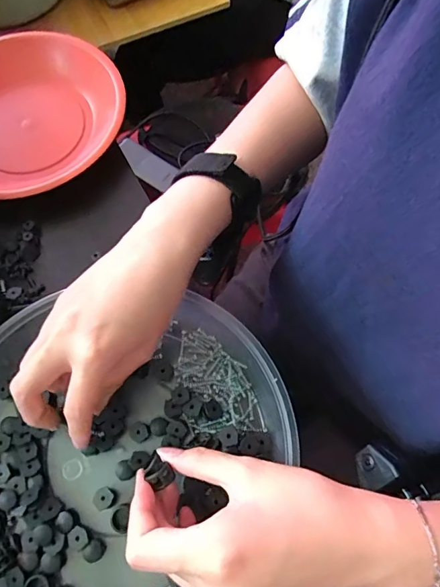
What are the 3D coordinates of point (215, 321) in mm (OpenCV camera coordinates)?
(-4, 22, 311)

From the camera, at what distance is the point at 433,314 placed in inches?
8.04

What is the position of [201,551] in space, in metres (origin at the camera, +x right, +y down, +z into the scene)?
(-0.009, 0.118, 0.186)

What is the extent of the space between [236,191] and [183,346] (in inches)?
4.76

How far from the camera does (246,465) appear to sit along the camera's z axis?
0.226m

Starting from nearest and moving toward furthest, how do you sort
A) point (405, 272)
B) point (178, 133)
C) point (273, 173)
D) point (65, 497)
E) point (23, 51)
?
point (405, 272) < point (65, 497) < point (273, 173) < point (23, 51) < point (178, 133)

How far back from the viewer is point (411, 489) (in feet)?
0.871

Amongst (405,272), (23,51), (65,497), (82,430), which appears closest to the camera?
(405,272)

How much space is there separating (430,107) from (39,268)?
30.3cm

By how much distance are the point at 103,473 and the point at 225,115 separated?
2.264ft

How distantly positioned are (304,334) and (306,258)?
0.284 ft

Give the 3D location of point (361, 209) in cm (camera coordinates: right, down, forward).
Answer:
(7.0, -4.1, 21.7)

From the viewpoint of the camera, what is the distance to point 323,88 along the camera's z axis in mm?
330

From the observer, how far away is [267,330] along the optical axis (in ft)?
1.338

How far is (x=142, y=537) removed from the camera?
0.198 metres

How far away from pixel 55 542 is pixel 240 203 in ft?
0.848

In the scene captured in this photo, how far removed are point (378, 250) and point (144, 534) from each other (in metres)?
0.183

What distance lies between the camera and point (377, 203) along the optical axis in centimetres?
20.8

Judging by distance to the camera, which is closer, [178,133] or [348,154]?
[348,154]

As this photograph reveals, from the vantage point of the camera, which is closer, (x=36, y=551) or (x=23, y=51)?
(x=36, y=551)

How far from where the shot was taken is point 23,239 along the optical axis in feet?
1.188

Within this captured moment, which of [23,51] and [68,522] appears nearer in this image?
[68,522]

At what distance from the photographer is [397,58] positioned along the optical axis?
0.636 feet
